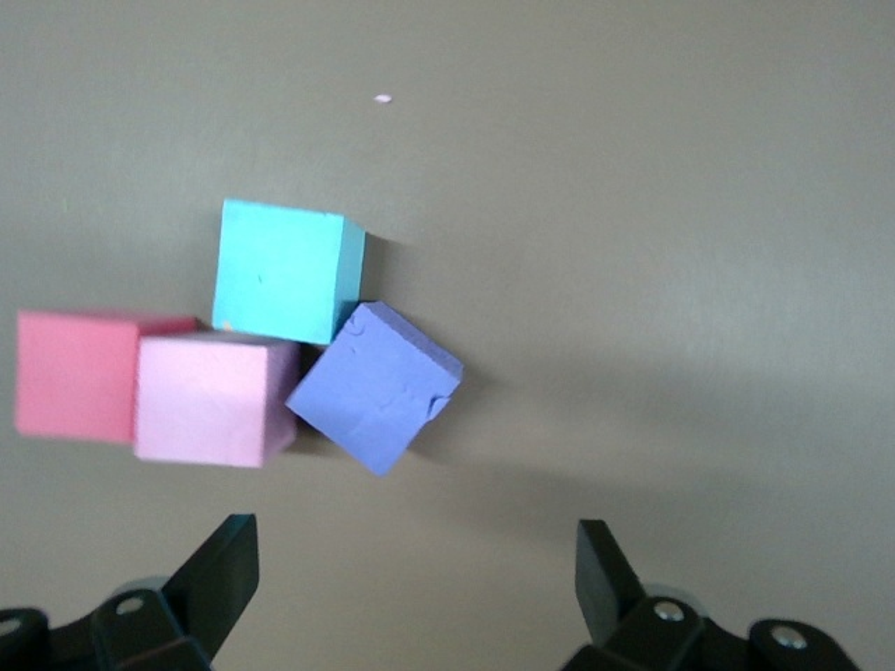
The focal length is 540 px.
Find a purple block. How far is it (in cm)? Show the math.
Location: (375, 387)
Edge pixels: (327, 348), (426, 424)
Size in the image = sqrt((426 - 327)**2 + (424 - 348)**2) = 125 px
True size ~ 6.0 cm
Depth = focal length * true size / size in the image = 540 * 6.0 / 125 = 25.9 cm
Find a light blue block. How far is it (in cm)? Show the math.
Location: (287, 270)
Edge pixels: (279, 337), (297, 209)
Size in the image = sqrt((297 - 279)**2 + (337 - 209)**2) = 129 px
True size ~ 6.1 cm
Depth = focal length * true size / size in the image = 540 * 6.1 / 129 = 25.5 cm
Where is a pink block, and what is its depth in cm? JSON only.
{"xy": [210, 399], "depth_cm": 26.3}
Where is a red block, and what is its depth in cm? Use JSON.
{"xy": [77, 375], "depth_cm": 26.3}
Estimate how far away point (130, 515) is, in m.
0.329
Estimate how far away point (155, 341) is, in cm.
26.2
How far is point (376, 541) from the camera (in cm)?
32.8
